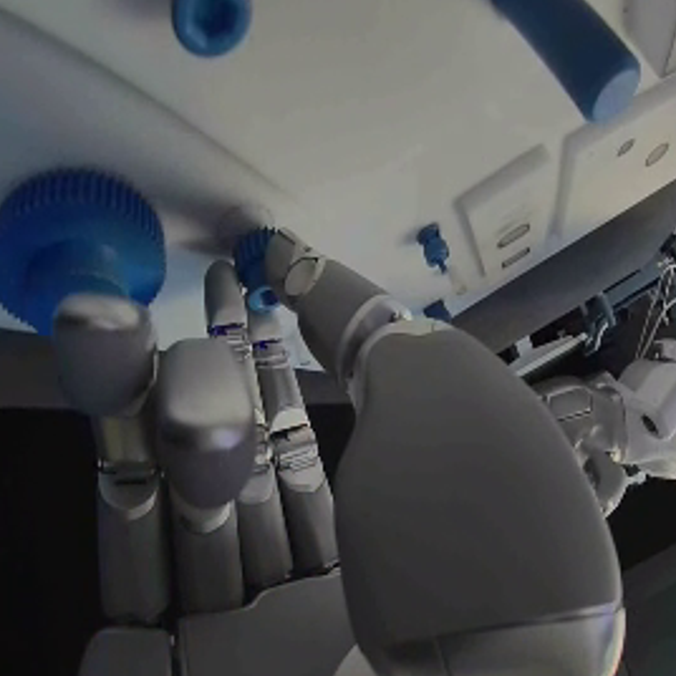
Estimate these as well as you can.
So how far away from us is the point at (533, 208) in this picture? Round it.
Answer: The point at (533, 208) sits 17 cm from the camera.
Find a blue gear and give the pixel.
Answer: (69, 240)
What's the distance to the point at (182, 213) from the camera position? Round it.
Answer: The camera is separated from the point at (182, 213) by 11 cm.
